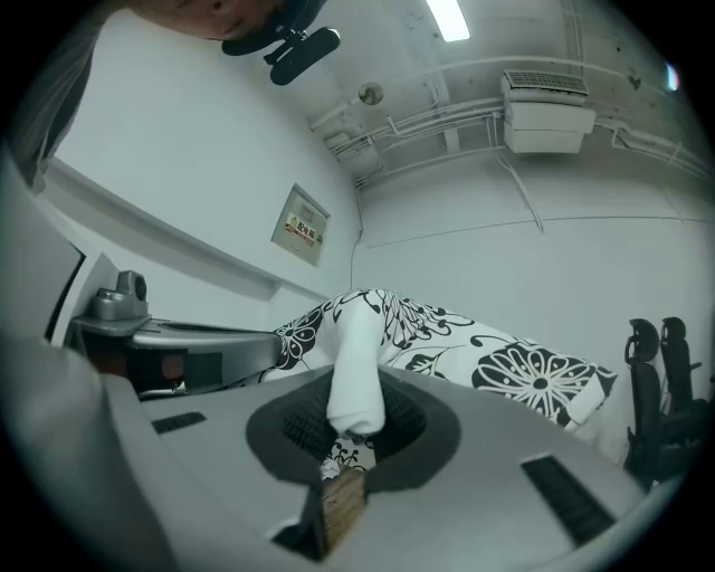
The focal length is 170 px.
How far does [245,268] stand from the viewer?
0.96 metres

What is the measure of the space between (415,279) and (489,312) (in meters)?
0.66

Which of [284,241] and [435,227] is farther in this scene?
[435,227]

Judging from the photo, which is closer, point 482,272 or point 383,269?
point 482,272

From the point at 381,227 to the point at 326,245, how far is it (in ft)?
2.27

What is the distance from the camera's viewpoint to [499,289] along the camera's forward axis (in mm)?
1074

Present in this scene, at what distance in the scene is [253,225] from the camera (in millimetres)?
986

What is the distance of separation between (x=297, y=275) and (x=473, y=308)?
54.17 inches

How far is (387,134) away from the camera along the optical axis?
4.077ft

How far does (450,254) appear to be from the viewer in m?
1.37

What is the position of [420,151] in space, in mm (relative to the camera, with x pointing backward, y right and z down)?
(-1533, 695, -1490)

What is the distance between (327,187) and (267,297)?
121.0 cm

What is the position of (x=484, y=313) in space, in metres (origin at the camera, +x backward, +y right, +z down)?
(-1.073, 0.933, 0.213)

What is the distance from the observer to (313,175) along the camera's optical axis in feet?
4.57

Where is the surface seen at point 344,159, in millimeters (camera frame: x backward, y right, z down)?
(-1598, -150, -1377)

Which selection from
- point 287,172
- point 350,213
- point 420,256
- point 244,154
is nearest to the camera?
point 244,154

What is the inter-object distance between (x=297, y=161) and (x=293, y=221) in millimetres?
576

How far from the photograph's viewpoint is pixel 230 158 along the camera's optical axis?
82.5cm

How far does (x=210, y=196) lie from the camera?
71.7 centimetres

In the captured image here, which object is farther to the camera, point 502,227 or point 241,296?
point 502,227

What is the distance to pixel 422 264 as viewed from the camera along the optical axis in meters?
1.46

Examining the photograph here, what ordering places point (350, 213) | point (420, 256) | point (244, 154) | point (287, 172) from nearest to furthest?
point (244, 154), point (287, 172), point (420, 256), point (350, 213)

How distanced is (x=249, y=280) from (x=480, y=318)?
1.66m
